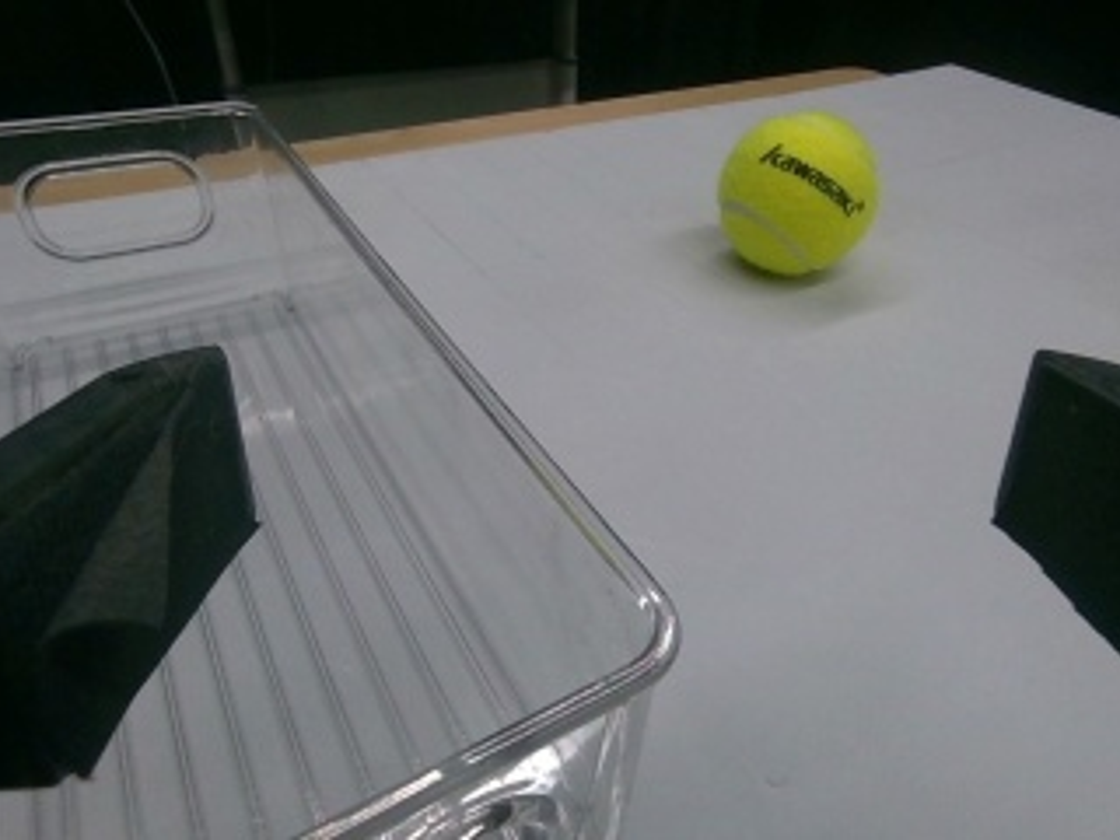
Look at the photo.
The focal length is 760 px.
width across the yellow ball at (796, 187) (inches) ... 2.5
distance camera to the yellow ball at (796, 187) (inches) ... 11.7
